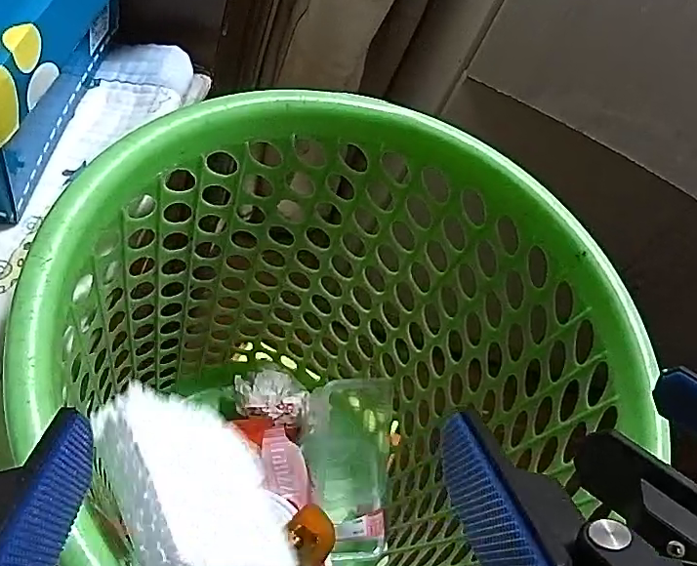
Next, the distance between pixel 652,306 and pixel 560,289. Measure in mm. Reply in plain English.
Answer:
Approximately 639 millimetres.
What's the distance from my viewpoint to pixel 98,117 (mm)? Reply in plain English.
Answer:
290 millimetres.
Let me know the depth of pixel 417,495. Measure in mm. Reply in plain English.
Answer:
Its depth is about 388 millimetres.
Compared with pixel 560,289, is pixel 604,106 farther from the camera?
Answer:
Yep.
